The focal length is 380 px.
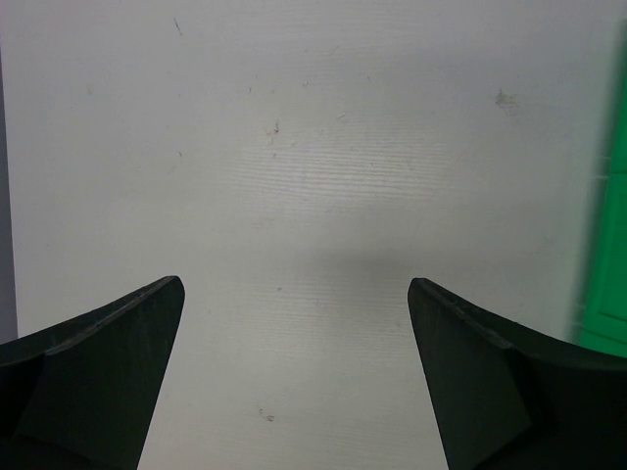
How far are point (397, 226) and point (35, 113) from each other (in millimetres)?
374

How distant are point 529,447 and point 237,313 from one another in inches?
12.60

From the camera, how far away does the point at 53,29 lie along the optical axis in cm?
37.0

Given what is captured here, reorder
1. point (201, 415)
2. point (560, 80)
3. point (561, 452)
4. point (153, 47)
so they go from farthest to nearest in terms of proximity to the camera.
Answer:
1. point (201, 415)
2. point (153, 47)
3. point (560, 80)
4. point (561, 452)

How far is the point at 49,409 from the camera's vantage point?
0.248ft

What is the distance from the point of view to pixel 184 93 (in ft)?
1.163

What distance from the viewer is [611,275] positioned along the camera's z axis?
27.4 centimetres

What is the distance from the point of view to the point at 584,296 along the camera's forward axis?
12.40 inches

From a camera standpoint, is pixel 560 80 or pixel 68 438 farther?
pixel 560 80

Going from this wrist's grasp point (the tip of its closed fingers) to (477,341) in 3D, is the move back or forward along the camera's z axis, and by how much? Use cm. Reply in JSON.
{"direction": "back", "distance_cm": 6.2}

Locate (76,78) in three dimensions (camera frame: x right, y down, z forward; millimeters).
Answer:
(-228, -159, 371)

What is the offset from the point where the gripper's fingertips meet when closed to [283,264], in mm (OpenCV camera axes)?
(-19, 5, 206)

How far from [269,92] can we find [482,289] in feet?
0.835

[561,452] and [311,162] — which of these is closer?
[561,452]

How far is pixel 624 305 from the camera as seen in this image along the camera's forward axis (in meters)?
0.270

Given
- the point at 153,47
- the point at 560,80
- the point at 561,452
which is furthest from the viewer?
the point at 153,47

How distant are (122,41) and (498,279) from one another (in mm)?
407

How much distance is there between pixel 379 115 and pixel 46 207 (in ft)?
1.132

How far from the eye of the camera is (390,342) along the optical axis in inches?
13.66

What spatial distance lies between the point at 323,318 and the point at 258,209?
11.8cm

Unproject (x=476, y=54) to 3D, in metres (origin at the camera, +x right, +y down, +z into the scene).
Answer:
(0.137, -0.154, 0.311)

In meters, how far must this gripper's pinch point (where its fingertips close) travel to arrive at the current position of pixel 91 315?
0.071

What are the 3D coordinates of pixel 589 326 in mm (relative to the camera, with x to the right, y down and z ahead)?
(211, 64, 285)

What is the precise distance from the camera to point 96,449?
0.301 ft

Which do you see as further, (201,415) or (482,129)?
(201,415)

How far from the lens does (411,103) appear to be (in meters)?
0.323

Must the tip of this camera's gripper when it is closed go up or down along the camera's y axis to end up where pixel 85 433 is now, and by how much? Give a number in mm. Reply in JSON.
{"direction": "down", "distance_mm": 28}
